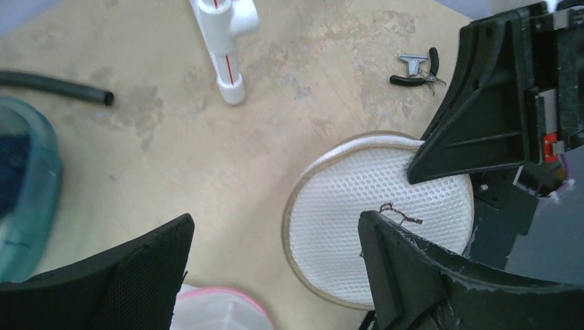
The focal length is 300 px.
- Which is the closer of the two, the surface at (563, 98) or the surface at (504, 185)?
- Looks like the surface at (563, 98).
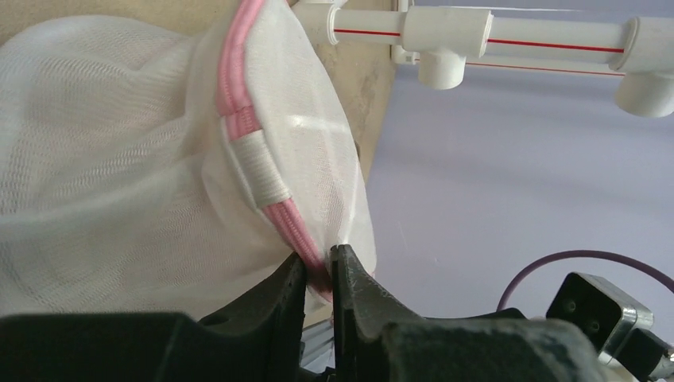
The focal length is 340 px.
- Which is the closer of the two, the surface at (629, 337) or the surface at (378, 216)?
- Looks like the surface at (629, 337).
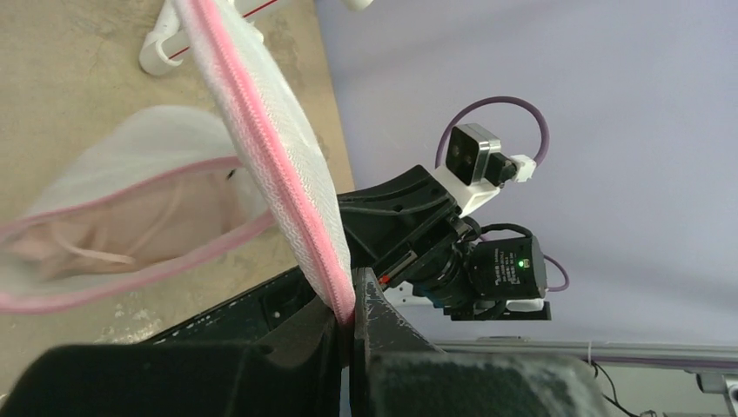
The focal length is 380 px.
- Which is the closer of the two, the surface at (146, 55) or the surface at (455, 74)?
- Looks like the surface at (146, 55).
